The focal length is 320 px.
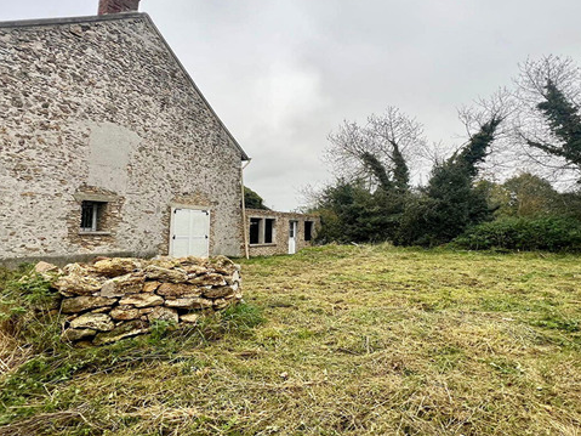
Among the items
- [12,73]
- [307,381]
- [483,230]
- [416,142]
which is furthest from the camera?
[416,142]

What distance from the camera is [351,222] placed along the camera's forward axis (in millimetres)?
18977

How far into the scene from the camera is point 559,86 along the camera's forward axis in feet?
44.5

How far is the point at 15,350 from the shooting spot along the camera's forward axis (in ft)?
10.6

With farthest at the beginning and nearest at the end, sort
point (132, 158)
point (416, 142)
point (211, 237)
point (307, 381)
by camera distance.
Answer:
point (416, 142)
point (211, 237)
point (132, 158)
point (307, 381)

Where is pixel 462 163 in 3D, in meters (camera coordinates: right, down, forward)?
(9.63, -3.04, 16.90)

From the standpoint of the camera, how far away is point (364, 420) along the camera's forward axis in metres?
2.17

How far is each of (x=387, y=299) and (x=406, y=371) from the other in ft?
9.44

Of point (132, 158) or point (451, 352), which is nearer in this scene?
point (451, 352)

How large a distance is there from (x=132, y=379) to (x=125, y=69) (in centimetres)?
1011

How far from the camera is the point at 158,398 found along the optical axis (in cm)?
254

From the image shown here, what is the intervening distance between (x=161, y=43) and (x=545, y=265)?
15028mm

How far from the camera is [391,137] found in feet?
67.5

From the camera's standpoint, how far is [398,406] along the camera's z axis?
2.32 metres

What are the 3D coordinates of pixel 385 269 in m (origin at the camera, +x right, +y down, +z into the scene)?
(3.03, 1.60, 9.85)

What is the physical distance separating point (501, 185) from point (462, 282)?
19.2m

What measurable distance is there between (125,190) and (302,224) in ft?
32.2

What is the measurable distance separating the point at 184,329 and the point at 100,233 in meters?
7.08

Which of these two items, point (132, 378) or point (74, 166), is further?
point (74, 166)

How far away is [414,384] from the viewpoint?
262 centimetres

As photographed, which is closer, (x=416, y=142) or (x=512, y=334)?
(x=512, y=334)

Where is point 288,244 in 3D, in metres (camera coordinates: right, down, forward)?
(-0.04, 1.36, 16.36)

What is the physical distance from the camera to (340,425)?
2154 millimetres
